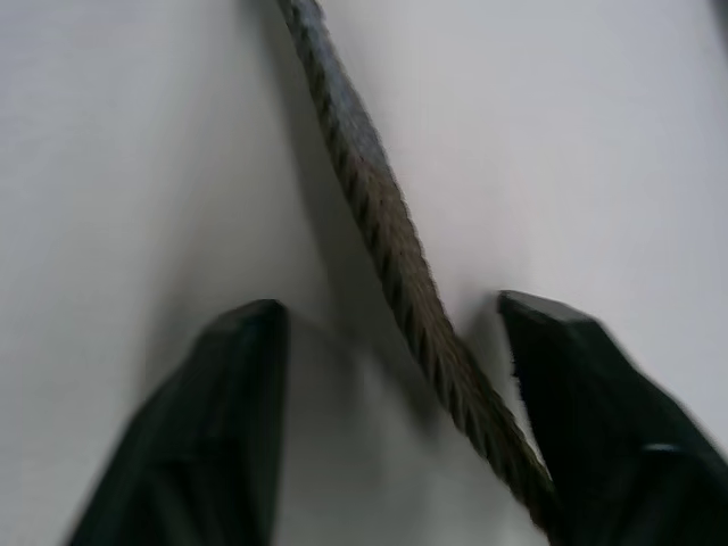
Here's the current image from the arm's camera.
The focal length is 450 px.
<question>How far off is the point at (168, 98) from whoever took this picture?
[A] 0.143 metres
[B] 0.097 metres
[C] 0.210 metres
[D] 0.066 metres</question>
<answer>B</answer>
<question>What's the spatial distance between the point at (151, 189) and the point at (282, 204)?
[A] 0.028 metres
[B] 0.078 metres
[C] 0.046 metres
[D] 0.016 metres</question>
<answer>A</answer>
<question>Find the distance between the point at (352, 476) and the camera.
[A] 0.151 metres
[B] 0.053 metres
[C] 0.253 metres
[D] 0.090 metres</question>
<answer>D</answer>
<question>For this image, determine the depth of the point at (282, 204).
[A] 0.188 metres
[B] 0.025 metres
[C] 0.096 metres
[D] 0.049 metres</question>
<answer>C</answer>
